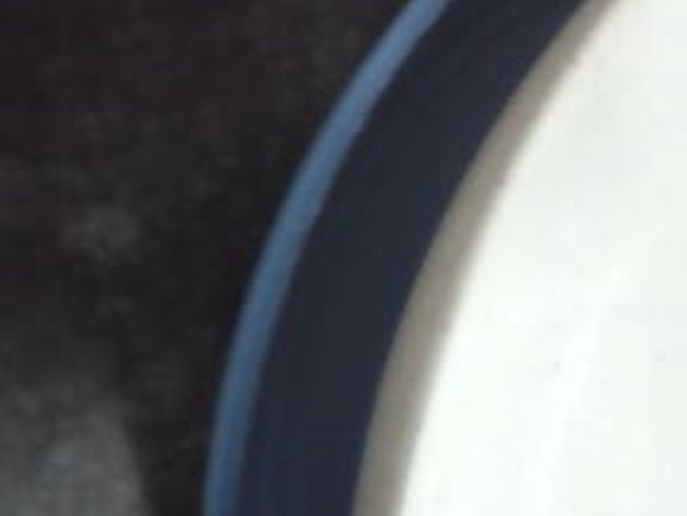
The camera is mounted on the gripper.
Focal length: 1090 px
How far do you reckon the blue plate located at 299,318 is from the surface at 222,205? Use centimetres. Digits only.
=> 2.0
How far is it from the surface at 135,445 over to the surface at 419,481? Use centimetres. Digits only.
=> 4.7
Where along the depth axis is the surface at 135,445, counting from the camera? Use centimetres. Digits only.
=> 15.3
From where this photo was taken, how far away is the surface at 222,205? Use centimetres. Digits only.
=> 15.4
